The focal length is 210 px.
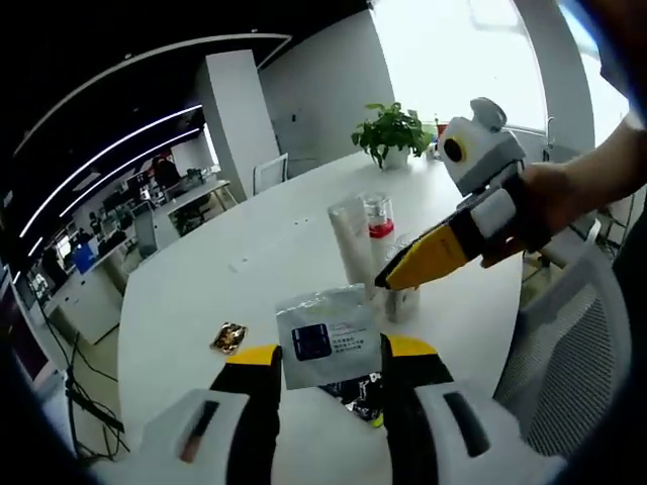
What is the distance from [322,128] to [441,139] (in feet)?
10.290

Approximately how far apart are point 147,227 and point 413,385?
2.178 metres

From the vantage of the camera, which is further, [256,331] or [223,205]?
[223,205]

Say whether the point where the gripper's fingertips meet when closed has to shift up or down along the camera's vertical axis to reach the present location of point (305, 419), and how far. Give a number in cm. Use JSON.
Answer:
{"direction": "down", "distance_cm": 16.8}

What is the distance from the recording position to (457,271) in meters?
0.340

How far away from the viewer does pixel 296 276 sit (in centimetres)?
44.5

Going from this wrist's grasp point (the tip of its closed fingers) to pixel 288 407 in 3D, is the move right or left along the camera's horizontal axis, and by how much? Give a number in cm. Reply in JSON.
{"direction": "left", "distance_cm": 4.8}

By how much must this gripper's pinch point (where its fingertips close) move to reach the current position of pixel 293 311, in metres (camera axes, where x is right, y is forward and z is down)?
(-0.019, 0.007, -0.005)

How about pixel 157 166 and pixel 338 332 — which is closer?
pixel 338 332

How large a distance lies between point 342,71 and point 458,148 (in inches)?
116.21

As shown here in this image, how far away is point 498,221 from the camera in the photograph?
0.107 metres

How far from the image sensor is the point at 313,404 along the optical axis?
20.9cm

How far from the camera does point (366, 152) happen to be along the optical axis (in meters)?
1.082

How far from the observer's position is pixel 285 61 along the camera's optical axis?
8.248 feet

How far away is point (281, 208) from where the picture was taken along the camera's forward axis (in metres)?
0.832

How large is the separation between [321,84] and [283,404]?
3.310 m

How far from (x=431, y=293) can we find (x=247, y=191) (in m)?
2.832

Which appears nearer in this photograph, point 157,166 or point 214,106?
point 214,106

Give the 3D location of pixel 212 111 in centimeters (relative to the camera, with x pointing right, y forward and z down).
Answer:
(-156.8, 220.0, -177.1)

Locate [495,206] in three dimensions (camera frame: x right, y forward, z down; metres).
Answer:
(0.110, 0.107, -0.023)

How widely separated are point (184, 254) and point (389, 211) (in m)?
0.776

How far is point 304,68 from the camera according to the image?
242.1 cm

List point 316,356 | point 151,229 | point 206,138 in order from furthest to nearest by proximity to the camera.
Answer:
point 206,138 → point 151,229 → point 316,356

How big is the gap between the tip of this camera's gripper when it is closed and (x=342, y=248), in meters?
0.134

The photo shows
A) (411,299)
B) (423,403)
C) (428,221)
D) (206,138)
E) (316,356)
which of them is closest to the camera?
(423,403)

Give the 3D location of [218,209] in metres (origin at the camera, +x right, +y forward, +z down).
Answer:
(-1.792, 3.164, -0.524)

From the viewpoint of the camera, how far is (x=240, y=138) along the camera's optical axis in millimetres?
2445
